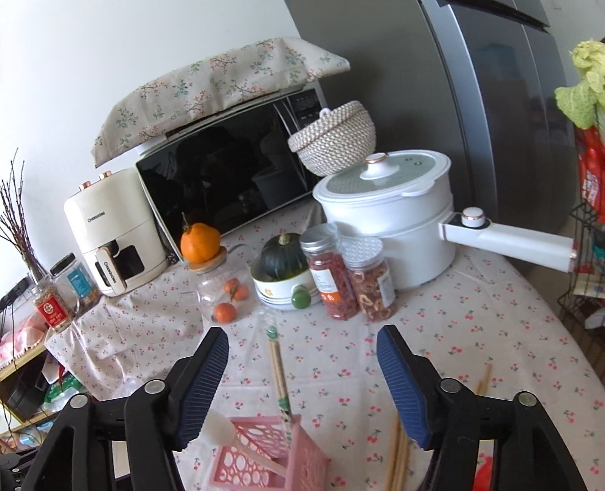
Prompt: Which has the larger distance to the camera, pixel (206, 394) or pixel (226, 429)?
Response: pixel (226, 429)

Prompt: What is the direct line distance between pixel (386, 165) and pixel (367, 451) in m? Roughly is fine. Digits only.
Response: 0.41

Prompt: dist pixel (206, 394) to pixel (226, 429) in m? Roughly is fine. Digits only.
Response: 0.17

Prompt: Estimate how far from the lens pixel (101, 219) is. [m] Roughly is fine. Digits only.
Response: 0.54

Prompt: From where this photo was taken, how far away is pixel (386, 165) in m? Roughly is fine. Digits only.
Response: 0.42

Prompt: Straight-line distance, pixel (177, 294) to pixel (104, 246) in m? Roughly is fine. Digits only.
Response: 0.23

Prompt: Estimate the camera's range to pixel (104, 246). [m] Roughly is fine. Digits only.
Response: 0.52

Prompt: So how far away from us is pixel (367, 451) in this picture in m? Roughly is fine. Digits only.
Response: 0.24

